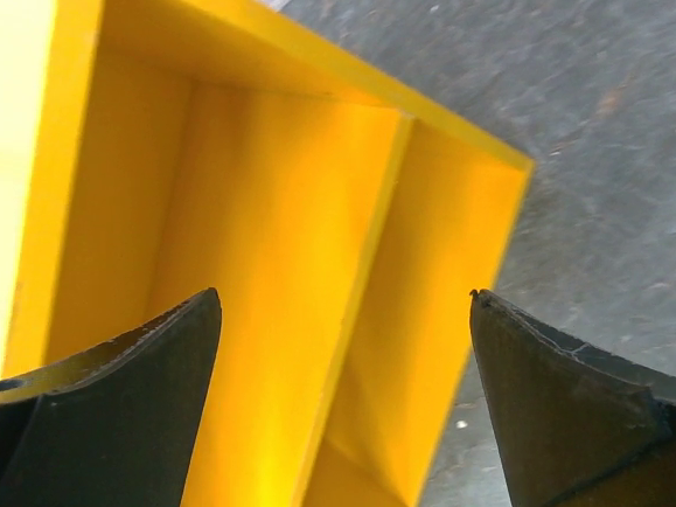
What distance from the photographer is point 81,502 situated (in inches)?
2.96

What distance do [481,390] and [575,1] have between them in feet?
1.08

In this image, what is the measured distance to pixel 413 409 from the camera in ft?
1.41

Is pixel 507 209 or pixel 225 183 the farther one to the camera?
pixel 507 209

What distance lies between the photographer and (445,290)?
0.41 metres

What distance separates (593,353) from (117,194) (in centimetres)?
36.0

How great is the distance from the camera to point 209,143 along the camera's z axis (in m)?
0.36

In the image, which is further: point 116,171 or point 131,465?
point 116,171

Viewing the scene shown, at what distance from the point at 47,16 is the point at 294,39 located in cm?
8.4

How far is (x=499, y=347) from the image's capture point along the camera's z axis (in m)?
0.12

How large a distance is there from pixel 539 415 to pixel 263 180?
24.7 cm

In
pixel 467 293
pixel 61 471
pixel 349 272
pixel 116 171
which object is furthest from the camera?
pixel 467 293

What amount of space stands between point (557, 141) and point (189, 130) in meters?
0.30

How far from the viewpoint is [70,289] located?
36.0 centimetres

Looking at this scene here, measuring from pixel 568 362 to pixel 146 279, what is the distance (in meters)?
0.39

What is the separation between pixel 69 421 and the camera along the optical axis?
7.0 cm

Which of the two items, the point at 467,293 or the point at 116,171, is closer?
the point at 116,171

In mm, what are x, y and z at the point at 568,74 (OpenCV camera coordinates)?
(184, -144, 358)

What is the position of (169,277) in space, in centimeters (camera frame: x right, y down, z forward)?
(-14.3, 2.0, 39.2)

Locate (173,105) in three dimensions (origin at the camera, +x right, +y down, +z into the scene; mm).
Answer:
(-134, -120, 373)

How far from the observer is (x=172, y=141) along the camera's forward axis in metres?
0.38

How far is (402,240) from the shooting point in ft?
1.48

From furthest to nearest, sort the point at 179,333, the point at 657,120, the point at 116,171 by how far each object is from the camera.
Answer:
the point at 116,171
the point at 657,120
the point at 179,333
